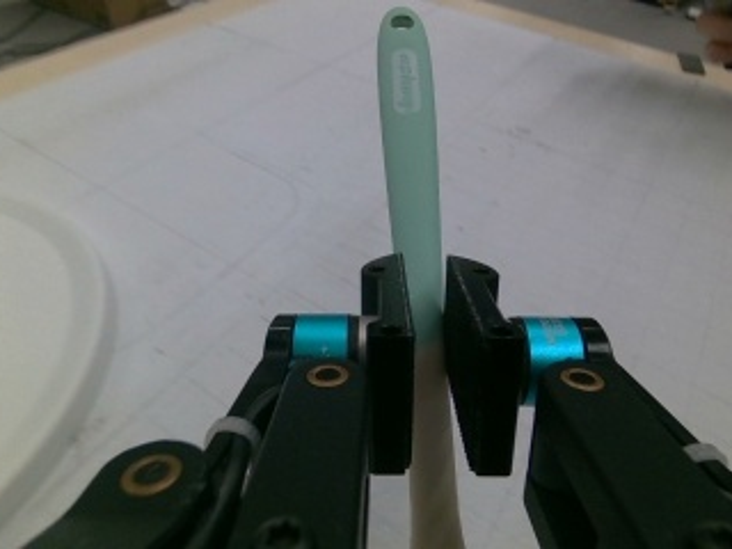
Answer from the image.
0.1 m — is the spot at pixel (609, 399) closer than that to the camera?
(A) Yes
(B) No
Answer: (A)
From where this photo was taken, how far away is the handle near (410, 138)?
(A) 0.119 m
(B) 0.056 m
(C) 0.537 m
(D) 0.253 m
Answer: (A)
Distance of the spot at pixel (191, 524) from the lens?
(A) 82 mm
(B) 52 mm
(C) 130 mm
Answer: (B)
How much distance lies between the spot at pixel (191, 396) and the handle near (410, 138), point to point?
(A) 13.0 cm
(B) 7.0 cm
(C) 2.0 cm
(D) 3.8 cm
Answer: (A)
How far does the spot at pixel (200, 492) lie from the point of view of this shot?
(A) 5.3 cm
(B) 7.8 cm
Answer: (A)
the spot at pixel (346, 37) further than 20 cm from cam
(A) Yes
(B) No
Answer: (A)
